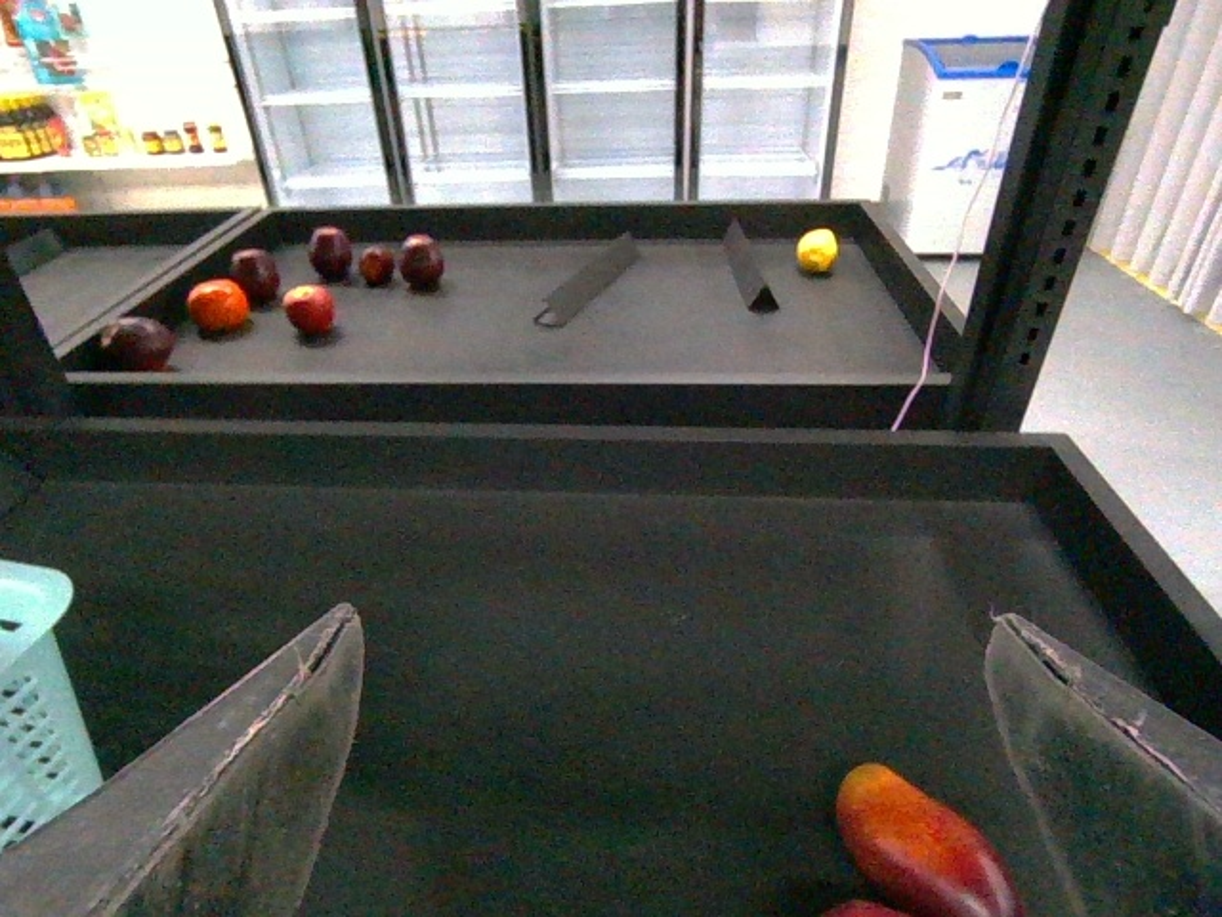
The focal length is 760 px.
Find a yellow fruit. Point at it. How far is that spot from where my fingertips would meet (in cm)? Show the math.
Where the fingertips would meet: pixel (670, 638), depth: about 10.0 cm
Yellow fruit: pixel (818, 251), depth: about 130.2 cm
Ahead = object depth - fingertip depth = 130.2 - 10.0 = 120.2 cm
Right of the fingertips: about 34.7 cm
Down from the fingertips: about -39.4 cm
Distance = sqrt(ahead^2 + right^2 + down^2) = sqrt(120.2^2 + 34.7^2 + (-39.4)^2) = 131.2 cm
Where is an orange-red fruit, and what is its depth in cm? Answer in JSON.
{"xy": [923, 841], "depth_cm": 44.9}
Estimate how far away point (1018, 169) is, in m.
0.679
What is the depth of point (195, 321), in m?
1.177
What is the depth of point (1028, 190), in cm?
68.1
